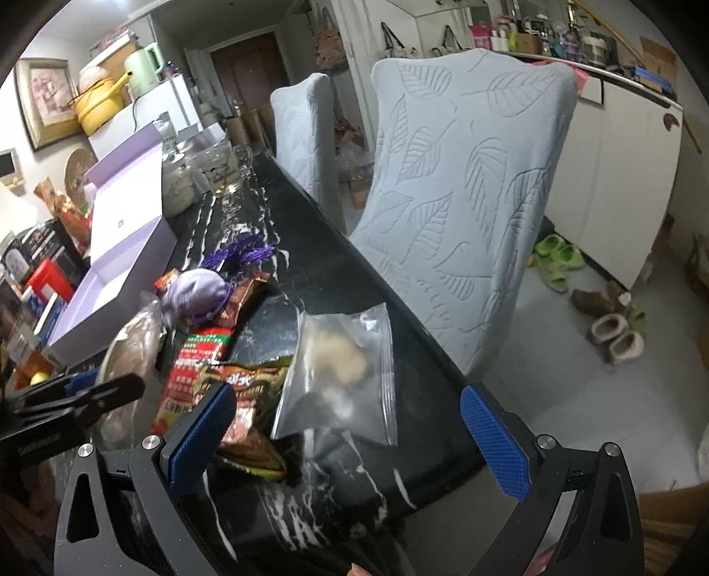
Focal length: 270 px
Prompt: Find the distance between pixel (x=231, y=349) and pixel (x=379, y=221). I need it in centimeters.
Response: 44.6

Prompt: How far off is pixel (x=290, y=369) from whoever took this picture, in centimeters?
Response: 16.4

Prompt: Depth of pixel (x=231, y=349) from the viewer, in centimeters?
Response: 21.8

Prompt: Tell me the distance from the camera to pixel (x=353, y=333). I need it in centimeters.
Response: 16.8

Prompt: Tell me if pixel (x=379, y=221) is nearer to the camera than 130 cm.
Response: Yes

Prompt: depth check: pixel (x=405, y=531) beyond pixel (x=170, y=308)?
Response: No

